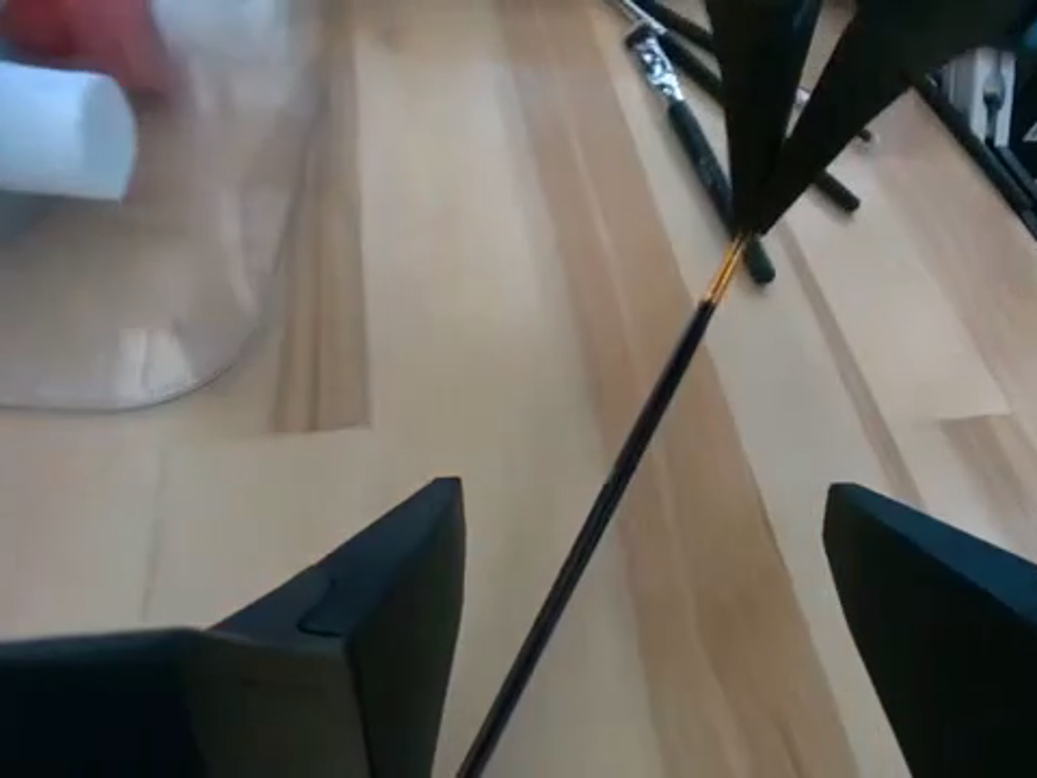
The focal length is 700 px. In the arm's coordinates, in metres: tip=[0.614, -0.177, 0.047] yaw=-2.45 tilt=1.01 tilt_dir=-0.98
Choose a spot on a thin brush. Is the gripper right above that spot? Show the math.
Thin brush: at (625, 457)
Going straight down, the gripper lands at: (618, 624)
Gap right in the image ≈ 0.002 m
Gap up in the image ≈ 0.040 m
Image right, in the arm's axes = (cos(yaw), sin(yaw)) = (cos(-2.45), sin(-2.45)) = (-0.770, -0.638)
Image up, in the arm's axes = (-sin(yaw), cos(yaw)) = (0.638, -0.770)
Move = gap right × image right + gap up × image up = 0.002 × (-0.770, -0.638) + 0.040 × (0.638, -0.770) = (0.024, -0.032) m
New position = tip + move = (0.614, -0.177) + (0.024, -0.032) = (0.638, -0.209) m
Length of the move = √(0.024² + (-0.032)²) = 0.040 m
Lined up (within 0.02 m)? 0.040 ≥ 0.02, so no
